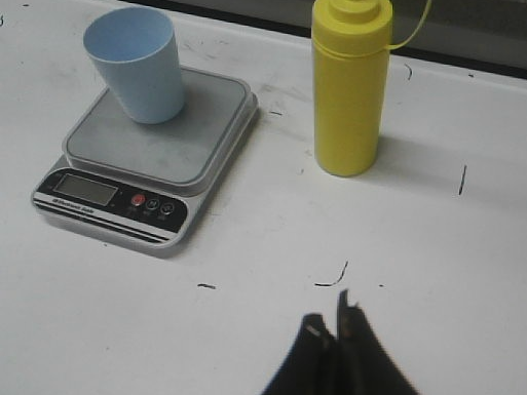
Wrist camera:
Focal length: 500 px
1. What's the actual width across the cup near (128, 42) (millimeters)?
64 mm
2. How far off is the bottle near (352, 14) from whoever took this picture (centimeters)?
36.2 cm
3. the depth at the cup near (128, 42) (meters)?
0.456 m
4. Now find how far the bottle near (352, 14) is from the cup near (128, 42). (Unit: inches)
8.5 in
